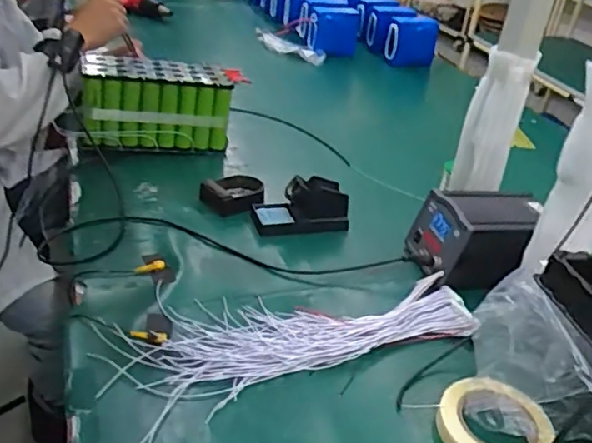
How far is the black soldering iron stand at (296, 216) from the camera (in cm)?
94.7
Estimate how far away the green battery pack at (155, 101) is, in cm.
115.1
